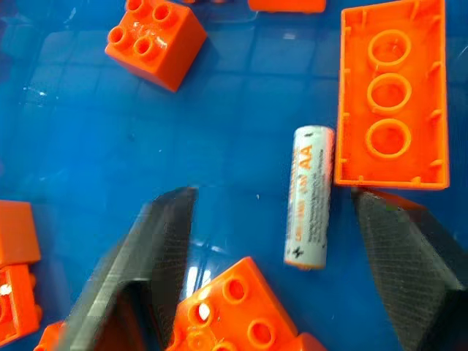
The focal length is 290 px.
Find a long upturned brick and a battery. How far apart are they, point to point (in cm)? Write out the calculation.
Long upturned brick: pixel (393, 95), depth ≈ 9.3 cm
Battery: pixel (308, 196), depth ≈ 9.9 cm
Difference across the image ≈ 4.2 cm
Depth difference = 9.9 − 9.3 = 0.6 cm
Distance = √(difference across the image² + depth difference²) = √(4.2² + 0.6²) = 4.2 cm
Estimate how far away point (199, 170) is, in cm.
13.1
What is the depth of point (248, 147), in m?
0.13
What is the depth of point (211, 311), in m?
0.10
